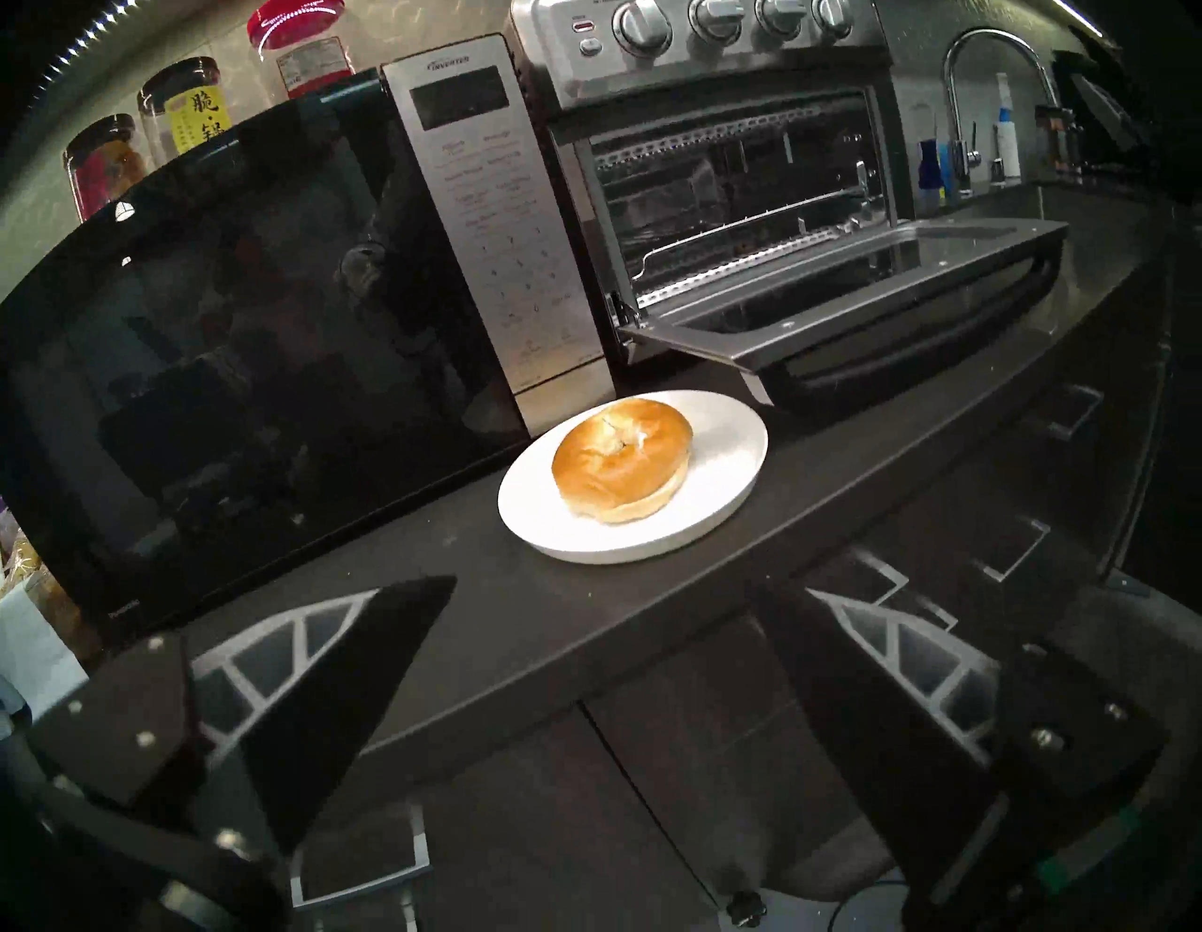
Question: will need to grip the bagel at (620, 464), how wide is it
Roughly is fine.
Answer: 9 centimeters

